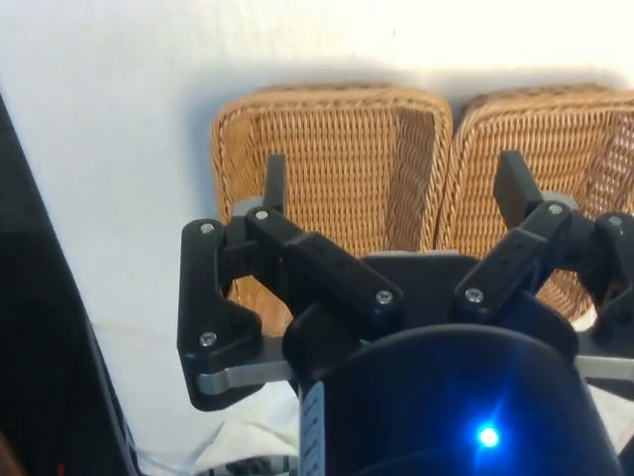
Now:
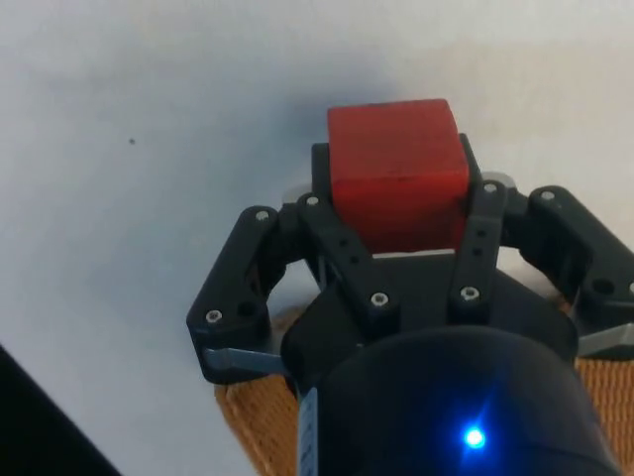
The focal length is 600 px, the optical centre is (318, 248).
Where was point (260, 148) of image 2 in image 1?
out of view
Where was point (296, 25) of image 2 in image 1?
out of view
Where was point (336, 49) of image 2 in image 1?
out of view
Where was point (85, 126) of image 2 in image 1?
out of view
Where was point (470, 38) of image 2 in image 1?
out of view
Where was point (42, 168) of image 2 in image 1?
out of view
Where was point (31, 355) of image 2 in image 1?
[29, 110]
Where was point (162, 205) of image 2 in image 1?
out of view
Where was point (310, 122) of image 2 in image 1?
out of view
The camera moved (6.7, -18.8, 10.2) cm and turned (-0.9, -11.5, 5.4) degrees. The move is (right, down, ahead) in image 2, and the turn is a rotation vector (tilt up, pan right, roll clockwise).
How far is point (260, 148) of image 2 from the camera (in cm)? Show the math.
Match in image 1: out of view, so can't triangulate
Estimated depth: about 32.1 cm
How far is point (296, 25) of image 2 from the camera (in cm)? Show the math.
Match in image 1: out of view, so can't triangulate
Estimated depth: about 27.4 cm
